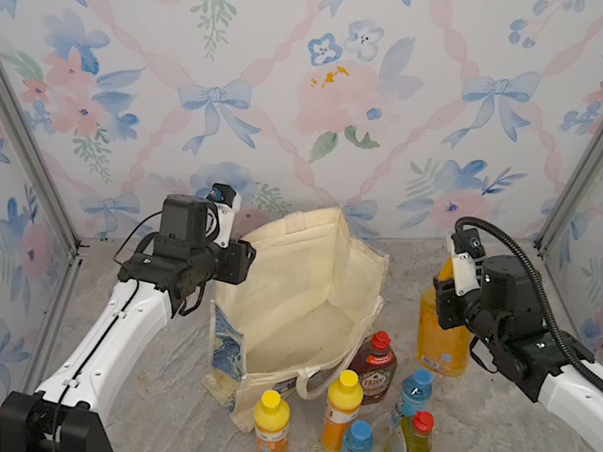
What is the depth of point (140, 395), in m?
0.973
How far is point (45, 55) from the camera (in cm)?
90.9
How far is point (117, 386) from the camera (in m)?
0.518
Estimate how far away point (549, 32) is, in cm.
88.5
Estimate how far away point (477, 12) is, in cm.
86.2
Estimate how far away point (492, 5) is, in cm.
85.6
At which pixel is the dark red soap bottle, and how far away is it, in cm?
(375, 369), 87.2 cm
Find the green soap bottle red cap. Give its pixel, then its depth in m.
(407, 451), 0.782 m
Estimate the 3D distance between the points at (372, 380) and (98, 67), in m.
0.777
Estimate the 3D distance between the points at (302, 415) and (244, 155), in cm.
56.4
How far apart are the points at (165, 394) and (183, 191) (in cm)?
47.5
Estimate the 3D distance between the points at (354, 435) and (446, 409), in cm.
29.7
